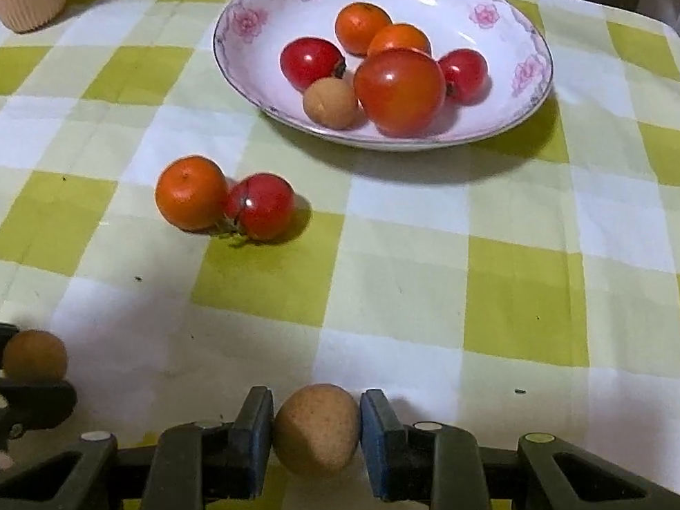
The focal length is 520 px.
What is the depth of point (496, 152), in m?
0.244
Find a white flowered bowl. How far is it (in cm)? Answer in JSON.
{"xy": [508, 23], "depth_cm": 26.0}
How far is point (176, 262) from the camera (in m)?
0.213
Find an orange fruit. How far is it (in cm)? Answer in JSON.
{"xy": [191, 191], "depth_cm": 20.5}
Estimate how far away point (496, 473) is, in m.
0.086
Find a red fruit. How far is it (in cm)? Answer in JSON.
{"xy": [260, 206], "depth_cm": 20.4}
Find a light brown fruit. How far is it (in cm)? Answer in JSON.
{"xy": [316, 429], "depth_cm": 12.7}
